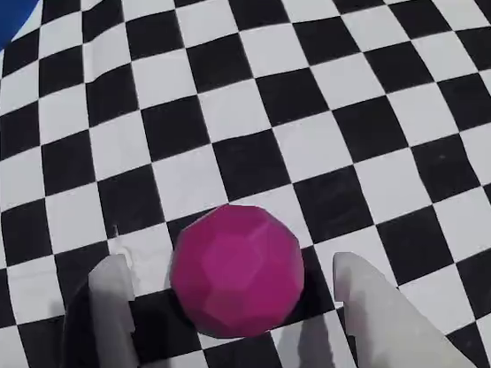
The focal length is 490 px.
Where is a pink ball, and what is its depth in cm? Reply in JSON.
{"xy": [236, 271], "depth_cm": 10.6}
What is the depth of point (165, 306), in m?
0.132
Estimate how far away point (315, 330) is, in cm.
13.3
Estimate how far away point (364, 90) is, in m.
0.161
